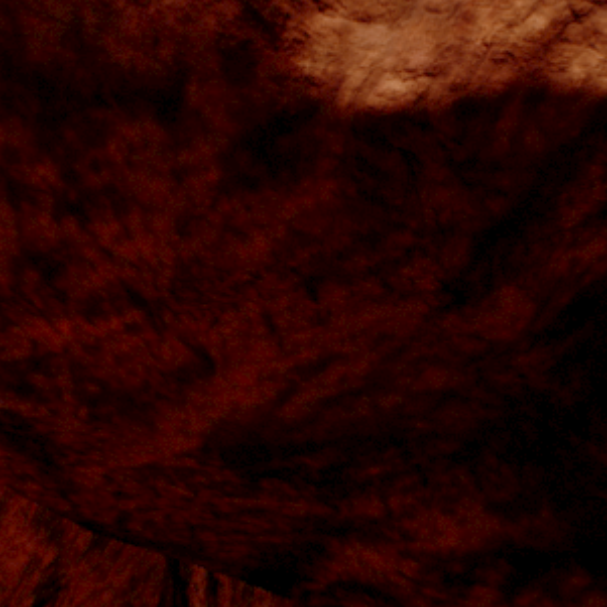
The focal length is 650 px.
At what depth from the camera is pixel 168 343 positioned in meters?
1.79

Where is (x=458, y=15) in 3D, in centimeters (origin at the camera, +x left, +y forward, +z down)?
(-27, 108, -49)

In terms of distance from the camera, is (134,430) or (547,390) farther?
(134,430)

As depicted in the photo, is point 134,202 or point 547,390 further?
point 547,390

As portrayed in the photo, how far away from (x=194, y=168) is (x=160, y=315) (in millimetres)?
497

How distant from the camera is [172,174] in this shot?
1381 mm

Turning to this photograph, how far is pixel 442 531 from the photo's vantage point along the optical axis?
205 centimetres

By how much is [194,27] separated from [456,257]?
0.68 meters

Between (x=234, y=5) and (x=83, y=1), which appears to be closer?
(x=234, y=5)

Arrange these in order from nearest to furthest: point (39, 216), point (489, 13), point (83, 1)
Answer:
point (489, 13) → point (83, 1) → point (39, 216)

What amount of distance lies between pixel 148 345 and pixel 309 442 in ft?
1.78

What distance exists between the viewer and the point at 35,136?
4.82 ft

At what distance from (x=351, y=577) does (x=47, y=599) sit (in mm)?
6347

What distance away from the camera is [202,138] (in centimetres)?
129

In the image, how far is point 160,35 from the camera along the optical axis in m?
1.18

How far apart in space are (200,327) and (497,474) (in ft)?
3.18

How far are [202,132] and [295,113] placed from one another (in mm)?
204

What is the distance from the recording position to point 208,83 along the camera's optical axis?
1206 millimetres

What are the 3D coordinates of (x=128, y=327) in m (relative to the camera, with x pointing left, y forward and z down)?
(0.46, 1.82, 0.07)

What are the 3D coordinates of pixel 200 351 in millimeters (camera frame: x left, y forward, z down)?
(262, 1770, 130)

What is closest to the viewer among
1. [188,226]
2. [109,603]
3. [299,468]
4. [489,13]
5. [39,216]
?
[489,13]

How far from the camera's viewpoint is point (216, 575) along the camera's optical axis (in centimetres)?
700

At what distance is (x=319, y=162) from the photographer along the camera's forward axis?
1.25 m
